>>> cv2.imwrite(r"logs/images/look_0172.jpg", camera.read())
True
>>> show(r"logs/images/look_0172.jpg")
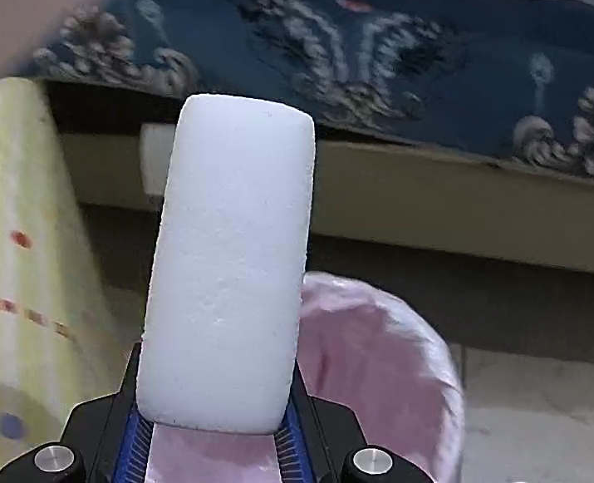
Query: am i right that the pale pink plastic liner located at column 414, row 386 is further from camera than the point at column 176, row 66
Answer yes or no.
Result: no
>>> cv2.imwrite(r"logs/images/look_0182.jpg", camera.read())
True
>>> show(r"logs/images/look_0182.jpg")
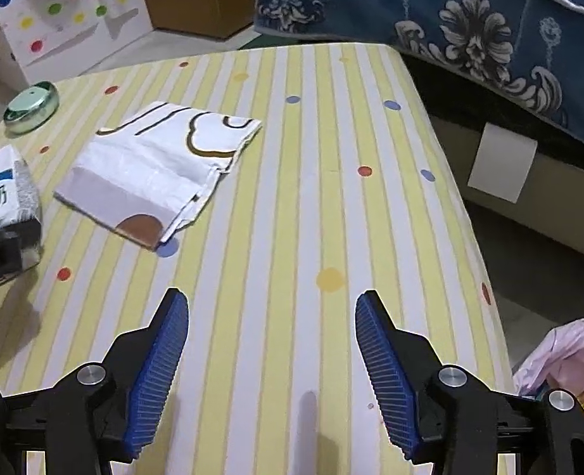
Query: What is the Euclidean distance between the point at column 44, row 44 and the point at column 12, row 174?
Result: about 1.295 meters
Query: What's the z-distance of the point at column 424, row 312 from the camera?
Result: about 0.189 meters
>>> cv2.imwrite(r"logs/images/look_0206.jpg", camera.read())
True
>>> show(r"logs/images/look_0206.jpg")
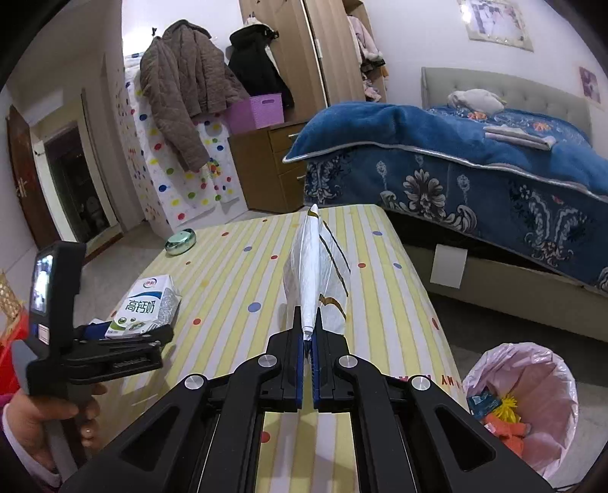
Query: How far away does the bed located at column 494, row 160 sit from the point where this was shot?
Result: about 0.287 meters
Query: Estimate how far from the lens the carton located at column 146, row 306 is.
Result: about 0.231 meters
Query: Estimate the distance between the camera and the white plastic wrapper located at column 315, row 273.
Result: about 0.129 meters
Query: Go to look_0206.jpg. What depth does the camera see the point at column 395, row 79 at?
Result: about 1.781 meters
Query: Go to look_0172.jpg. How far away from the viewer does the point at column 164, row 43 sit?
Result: about 0.526 meters
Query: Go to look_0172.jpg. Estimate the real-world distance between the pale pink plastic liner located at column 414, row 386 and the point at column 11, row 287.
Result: about 0.336 meters
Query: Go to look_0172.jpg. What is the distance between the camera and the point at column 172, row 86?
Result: about 0.569 meters
